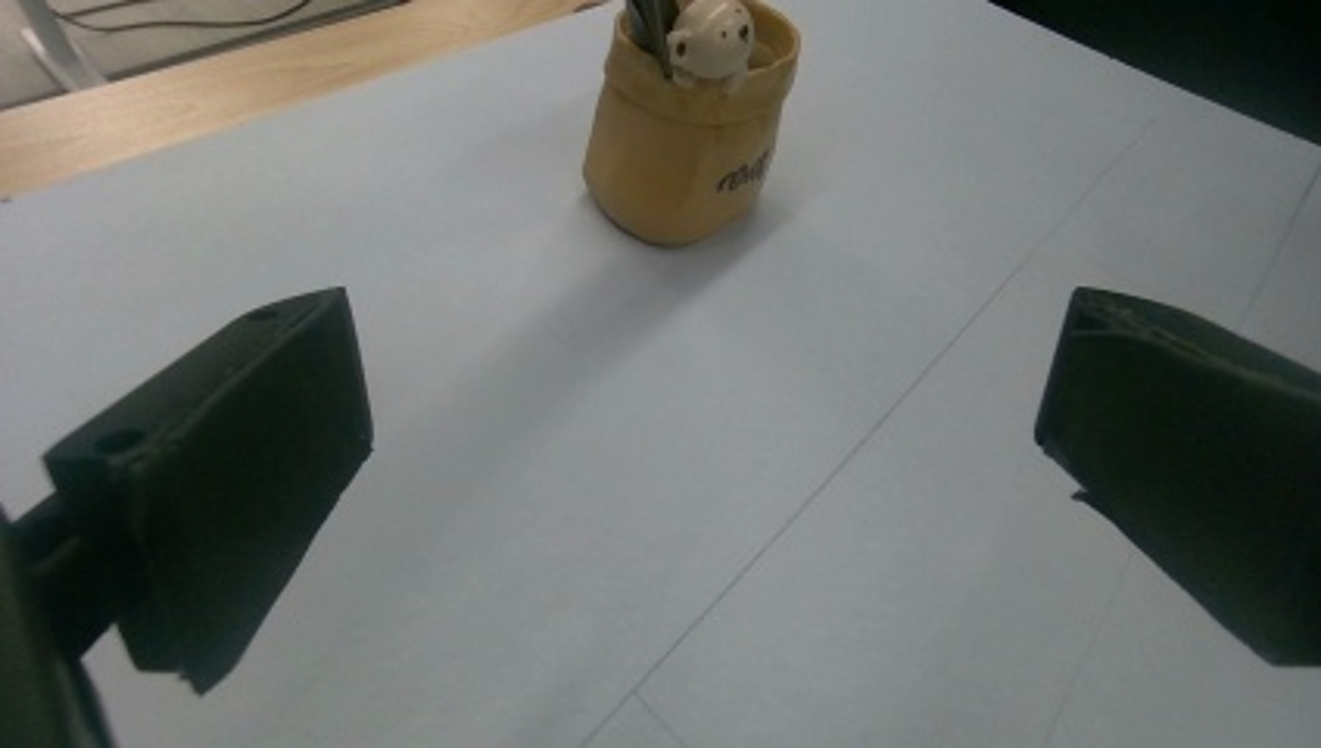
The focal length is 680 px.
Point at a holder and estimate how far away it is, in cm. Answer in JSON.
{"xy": [690, 132], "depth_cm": 25.2}
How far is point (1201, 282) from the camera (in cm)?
33.5
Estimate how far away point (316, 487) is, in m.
0.074
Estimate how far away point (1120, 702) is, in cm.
19.9
